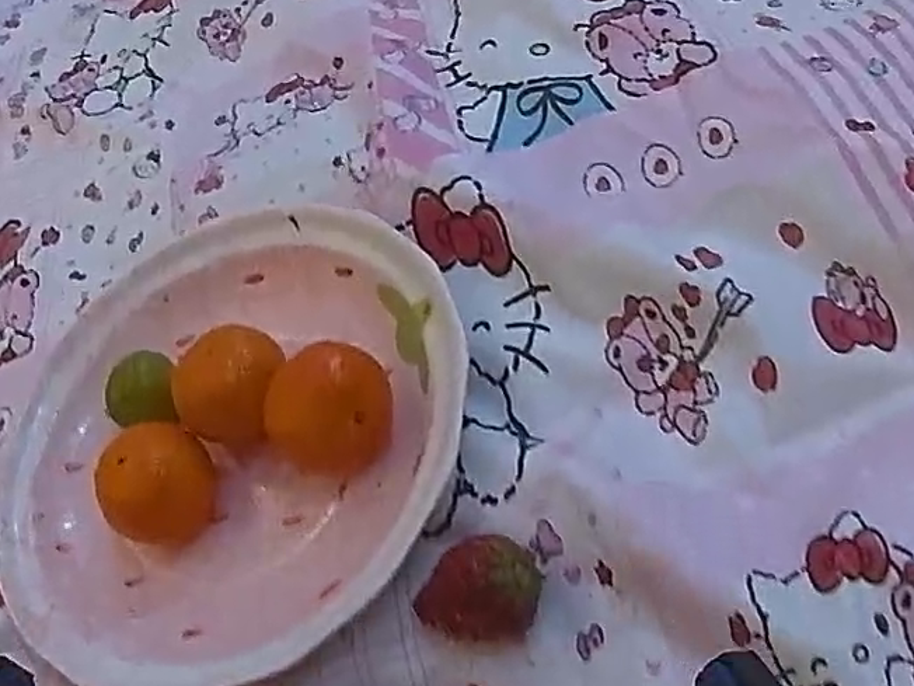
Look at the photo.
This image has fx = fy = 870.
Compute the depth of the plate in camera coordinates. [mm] approx. 301 mm
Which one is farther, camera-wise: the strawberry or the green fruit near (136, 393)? the green fruit
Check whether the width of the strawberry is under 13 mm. nope
